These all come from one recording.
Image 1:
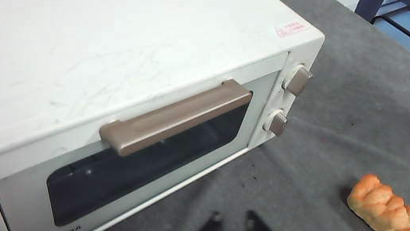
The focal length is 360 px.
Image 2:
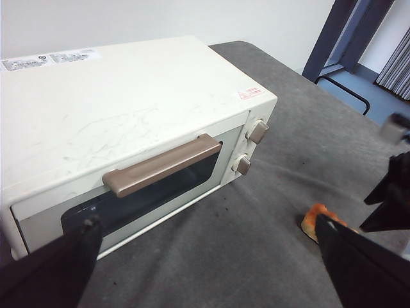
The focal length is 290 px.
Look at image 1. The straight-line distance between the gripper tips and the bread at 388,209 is 0.418 meters.
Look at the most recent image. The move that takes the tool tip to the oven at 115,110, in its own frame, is 0.105 meters to the left, 0.004 meters up and 0.212 meters forward.
